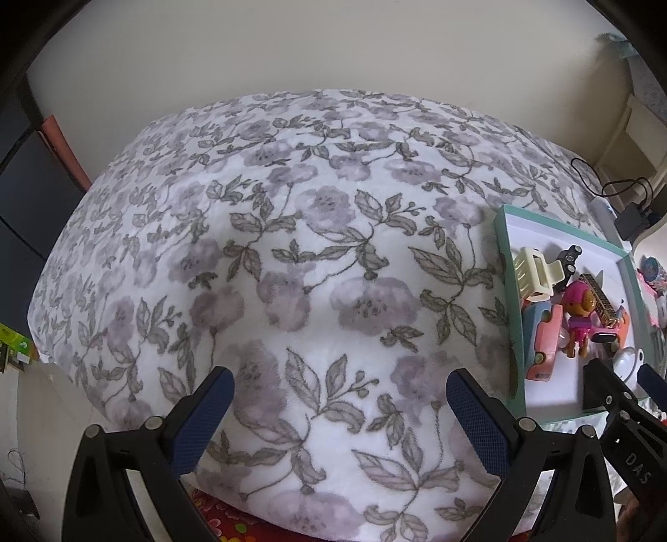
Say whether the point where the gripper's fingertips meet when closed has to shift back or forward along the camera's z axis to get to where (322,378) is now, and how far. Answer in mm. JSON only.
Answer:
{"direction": "forward", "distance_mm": 70}

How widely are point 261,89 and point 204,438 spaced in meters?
0.68

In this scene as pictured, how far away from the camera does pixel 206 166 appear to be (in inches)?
13.30

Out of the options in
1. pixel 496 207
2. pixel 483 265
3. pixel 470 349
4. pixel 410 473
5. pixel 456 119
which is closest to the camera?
pixel 410 473

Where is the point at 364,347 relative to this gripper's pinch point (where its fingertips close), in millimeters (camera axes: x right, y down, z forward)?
(23, 10, 80)

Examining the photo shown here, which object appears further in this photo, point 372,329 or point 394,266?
point 394,266

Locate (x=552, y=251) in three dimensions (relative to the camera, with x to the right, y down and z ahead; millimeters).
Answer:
(270, -52, 236)

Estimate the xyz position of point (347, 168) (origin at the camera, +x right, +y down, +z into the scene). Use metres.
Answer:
(0.013, -0.161, 0.305)

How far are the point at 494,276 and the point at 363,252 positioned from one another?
0.14 meters

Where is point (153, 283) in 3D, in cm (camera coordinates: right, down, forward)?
(-22.0, -1.1, 24.9)

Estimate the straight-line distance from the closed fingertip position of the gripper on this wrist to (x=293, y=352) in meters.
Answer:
0.09

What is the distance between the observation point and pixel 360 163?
0.31m

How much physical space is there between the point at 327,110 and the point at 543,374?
504 mm

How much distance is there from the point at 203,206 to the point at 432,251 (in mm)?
289

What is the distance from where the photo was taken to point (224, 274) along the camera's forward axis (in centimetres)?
24.6

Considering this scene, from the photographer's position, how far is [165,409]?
0.623ft

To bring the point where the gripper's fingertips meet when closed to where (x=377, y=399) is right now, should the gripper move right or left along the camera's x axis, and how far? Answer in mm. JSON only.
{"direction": "right", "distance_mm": 32}

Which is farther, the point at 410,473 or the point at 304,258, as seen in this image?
the point at 304,258

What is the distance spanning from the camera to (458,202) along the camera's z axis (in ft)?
0.90

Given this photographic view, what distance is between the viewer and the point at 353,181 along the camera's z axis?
293 millimetres

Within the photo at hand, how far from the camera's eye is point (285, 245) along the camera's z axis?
0.26 m

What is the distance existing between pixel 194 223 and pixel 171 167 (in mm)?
200

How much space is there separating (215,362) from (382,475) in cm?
17.2

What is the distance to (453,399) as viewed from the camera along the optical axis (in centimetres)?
10.0

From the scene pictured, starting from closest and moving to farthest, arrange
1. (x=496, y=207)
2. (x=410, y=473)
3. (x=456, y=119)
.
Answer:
(x=410, y=473)
(x=496, y=207)
(x=456, y=119)

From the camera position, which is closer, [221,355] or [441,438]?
[441,438]

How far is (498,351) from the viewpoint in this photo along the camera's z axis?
0.20m
